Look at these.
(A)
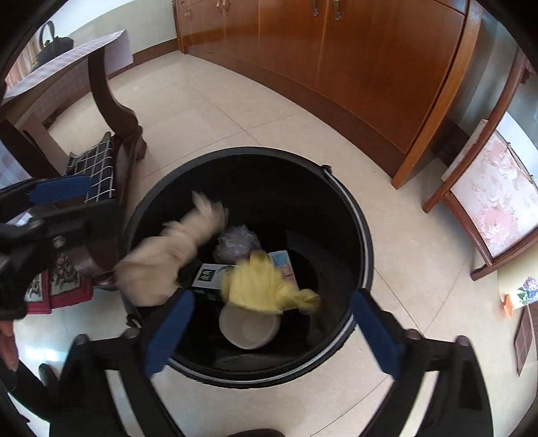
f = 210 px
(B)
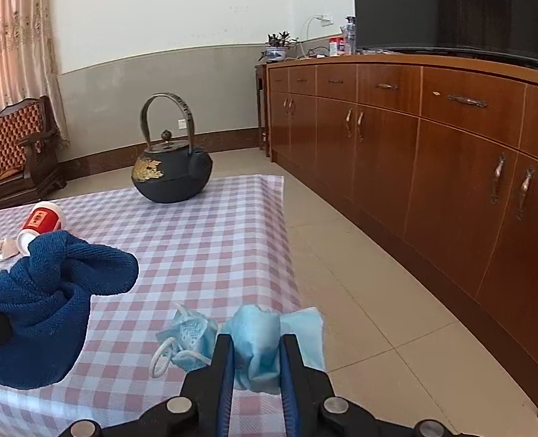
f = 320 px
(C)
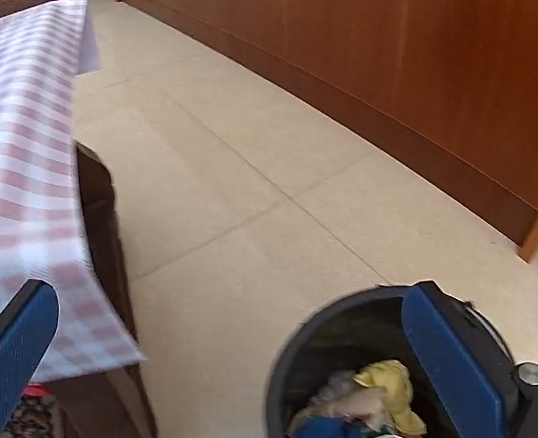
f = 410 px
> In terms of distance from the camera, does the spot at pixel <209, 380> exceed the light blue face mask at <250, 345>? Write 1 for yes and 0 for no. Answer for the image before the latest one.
0
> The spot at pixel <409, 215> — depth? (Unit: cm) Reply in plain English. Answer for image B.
It's roughly 103.4 cm from the lens.
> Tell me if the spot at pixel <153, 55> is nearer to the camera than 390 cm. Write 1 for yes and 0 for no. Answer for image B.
1
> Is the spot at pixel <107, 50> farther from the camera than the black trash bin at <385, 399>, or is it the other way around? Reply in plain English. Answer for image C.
I'd go with the spot at pixel <107, 50>.
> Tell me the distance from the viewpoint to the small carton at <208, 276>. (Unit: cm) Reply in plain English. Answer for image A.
The camera is 31.8 cm from the small carton at <208, 276>.
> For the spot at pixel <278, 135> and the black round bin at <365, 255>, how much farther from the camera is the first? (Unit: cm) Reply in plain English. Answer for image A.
Estimated 44.7 cm.
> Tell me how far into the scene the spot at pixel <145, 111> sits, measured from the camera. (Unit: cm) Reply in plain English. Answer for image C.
It's about 111.1 cm away.
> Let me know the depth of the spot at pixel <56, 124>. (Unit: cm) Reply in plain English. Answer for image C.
Close to 28.9 cm.
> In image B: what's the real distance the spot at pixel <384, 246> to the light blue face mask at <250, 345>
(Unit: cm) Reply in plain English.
The distance is about 120.8 cm.
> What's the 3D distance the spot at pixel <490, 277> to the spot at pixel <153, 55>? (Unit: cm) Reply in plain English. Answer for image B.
I'd say 269.7 cm.
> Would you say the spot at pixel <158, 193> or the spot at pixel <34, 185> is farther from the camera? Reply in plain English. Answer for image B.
The more distant is the spot at pixel <34, 185>.
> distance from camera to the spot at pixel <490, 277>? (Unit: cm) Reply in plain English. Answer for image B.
Estimated at 70.7 cm.
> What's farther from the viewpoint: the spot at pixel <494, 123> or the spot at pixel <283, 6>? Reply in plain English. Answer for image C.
The spot at pixel <283, 6>, it's more distant.
